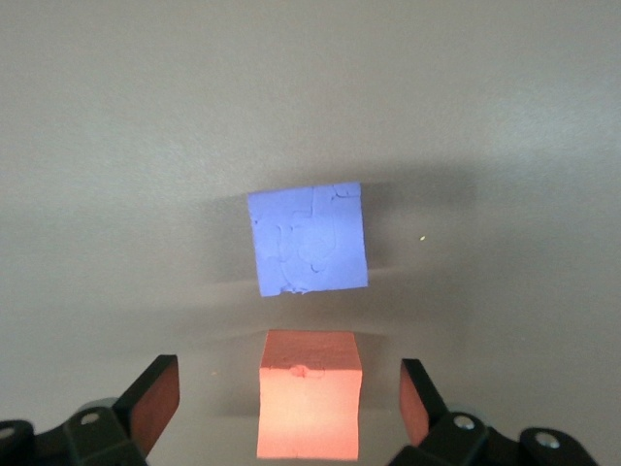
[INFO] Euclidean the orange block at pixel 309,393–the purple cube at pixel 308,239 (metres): 0.094
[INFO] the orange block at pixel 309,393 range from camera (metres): 0.224
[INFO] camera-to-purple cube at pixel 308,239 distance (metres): 0.207
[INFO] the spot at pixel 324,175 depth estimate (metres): 0.260
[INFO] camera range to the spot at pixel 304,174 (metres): 0.260
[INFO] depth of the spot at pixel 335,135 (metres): 0.256
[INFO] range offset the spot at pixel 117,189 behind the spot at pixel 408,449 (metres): 0.173
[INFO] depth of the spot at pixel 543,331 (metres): 0.279
